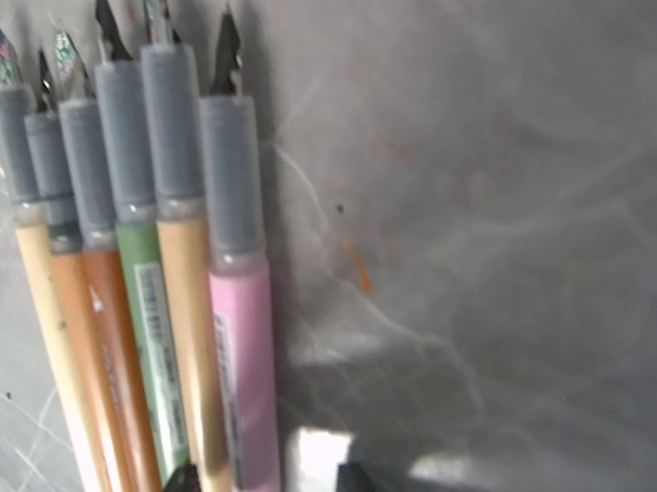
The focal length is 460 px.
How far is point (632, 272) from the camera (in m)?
0.066
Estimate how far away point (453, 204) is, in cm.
7.5
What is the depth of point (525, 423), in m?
0.077
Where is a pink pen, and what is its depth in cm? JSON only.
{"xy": [228, 125], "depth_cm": 8.0}
